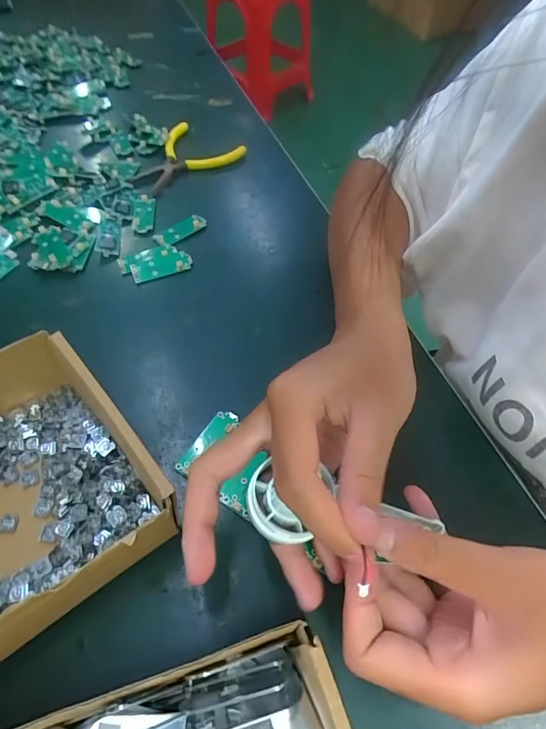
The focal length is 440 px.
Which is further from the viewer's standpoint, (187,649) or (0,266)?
(0,266)

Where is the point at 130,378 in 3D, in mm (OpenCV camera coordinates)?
(-103, 10, 314)

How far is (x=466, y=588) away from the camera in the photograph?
0.171m

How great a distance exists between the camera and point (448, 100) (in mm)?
281

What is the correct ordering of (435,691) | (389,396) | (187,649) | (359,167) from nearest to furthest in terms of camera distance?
(435,691) → (389,396) → (187,649) → (359,167)

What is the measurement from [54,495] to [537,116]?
0.331 m

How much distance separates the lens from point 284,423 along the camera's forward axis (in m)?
0.181

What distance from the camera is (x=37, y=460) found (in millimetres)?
271

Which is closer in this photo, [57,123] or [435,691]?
[435,691]

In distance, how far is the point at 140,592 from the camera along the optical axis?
0.236 m

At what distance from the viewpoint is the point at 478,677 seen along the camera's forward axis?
0.155m

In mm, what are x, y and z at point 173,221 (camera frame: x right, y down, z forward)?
(-93, -134, 407)

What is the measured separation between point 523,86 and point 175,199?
30.8 centimetres

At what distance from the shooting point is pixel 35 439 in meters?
0.275

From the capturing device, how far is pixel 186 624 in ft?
0.754

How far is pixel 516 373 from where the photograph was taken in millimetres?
252

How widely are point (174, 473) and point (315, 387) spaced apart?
13.0cm

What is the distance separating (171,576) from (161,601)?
1.3 cm

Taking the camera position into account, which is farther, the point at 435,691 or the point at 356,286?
the point at 356,286

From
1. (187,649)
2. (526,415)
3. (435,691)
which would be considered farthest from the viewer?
(526,415)

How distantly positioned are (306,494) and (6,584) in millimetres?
178

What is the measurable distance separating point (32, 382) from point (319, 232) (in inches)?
11.64

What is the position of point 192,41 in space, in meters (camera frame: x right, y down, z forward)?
(-0.116, -0.467, 0.631)
